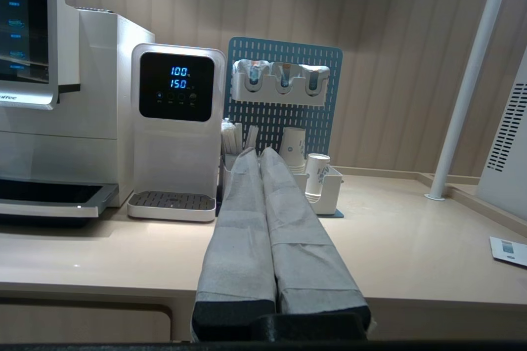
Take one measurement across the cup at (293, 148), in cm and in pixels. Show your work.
Actual size ≈ 6.0 cm
Edges: (279, 148), (304, 149)
Size in pixels = sqrt((304 - 279)^2 + (149 - 148)^2) = 25 px
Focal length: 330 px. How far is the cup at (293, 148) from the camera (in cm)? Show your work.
Distance from the camera = focal length * actual size / size in pixels = 330 * 6.0 / 25 = 79.2 cm
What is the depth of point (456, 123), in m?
0.929
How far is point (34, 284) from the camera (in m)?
0.460
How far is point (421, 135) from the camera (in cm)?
115.7
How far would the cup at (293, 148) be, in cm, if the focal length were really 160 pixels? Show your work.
Distance from the camera = focal length * actual size / size in pixels = 160 * 6.0 / 25 = 38.4 cm
